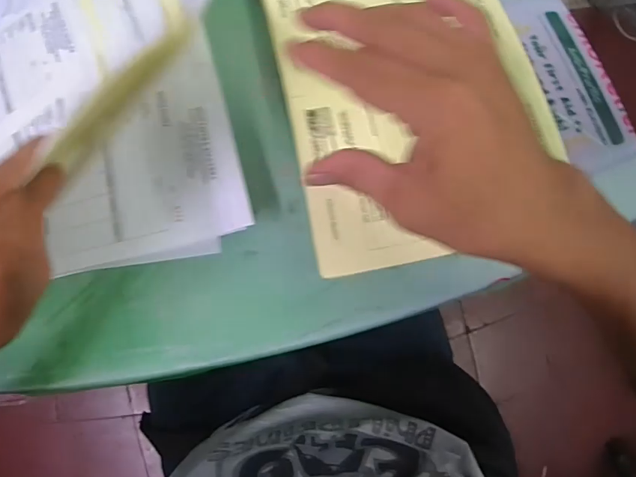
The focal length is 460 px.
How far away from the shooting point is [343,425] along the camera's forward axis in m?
0.370

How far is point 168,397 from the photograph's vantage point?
498mm

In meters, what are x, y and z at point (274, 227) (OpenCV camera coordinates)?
(-0.033, -0.008, 0.341)

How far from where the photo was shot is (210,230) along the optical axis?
0.319 m

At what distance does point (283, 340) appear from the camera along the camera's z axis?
1.067ft

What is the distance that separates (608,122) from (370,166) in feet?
1.016

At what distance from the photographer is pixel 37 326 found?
315 mm

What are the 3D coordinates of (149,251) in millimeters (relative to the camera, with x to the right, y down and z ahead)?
(-120, 11, 317)

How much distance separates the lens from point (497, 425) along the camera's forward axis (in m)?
0.465

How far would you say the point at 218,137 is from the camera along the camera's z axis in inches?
12.76

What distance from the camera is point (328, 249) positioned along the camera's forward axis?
12.50 inches

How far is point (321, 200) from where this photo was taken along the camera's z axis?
1.060 feet

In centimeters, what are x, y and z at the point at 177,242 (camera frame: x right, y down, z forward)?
(-10.0, 0.4, 31.7)

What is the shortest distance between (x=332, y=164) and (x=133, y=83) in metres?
0.103
